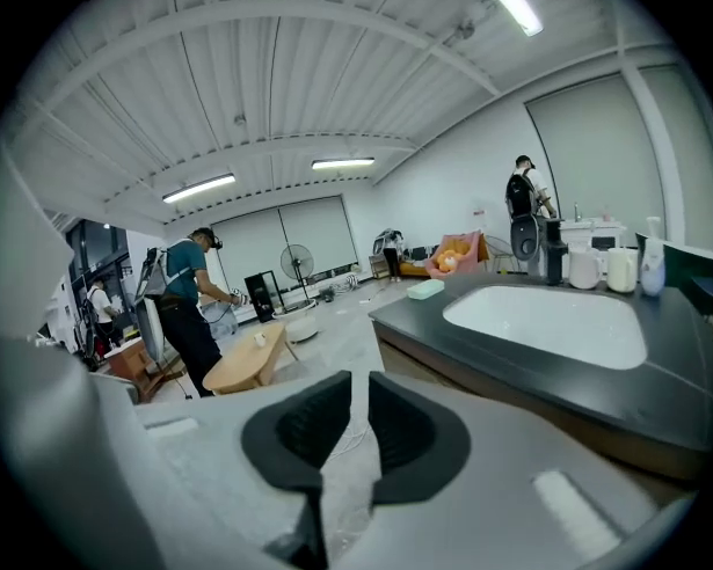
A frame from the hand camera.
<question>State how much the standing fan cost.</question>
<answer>Can't tell from the photo.</answer>
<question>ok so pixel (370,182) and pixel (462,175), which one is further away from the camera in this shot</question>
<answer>pixel (370,182)</answer>
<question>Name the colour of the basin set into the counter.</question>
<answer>White.</answer>
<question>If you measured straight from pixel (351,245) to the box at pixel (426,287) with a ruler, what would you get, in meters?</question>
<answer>4.45</answer>
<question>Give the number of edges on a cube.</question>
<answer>Twelve.</answer>
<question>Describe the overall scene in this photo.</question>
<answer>A wide fisheye view shows a bright indoor room with a white ribbed ceiling, strip lights and several people, some wearing backpacks. A dark counter with a white sink is on the right, and a low wooden table and a large fan are further left. Black gripper jaws are in the foreground.</answer>
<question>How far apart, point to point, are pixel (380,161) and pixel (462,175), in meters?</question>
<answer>2.11</answer>
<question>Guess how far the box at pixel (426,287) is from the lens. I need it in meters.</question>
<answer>0.57</answer>
